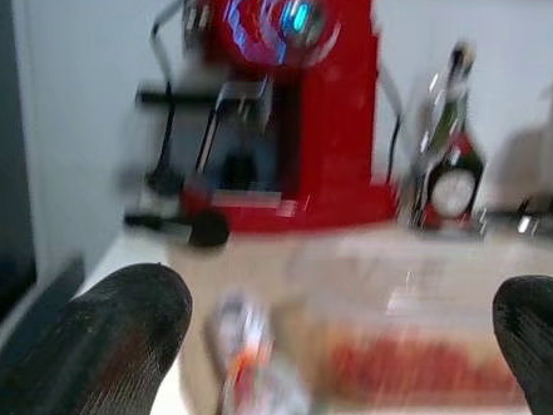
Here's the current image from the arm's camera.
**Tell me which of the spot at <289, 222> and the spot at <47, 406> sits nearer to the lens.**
The spot at <47, 406>.

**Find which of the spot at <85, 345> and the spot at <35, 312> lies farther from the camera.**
The spot at <35, 312>.

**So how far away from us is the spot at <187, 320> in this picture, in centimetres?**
10.2 centimetres.

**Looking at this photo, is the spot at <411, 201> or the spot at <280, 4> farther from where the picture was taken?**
The spot at <411, 201>.

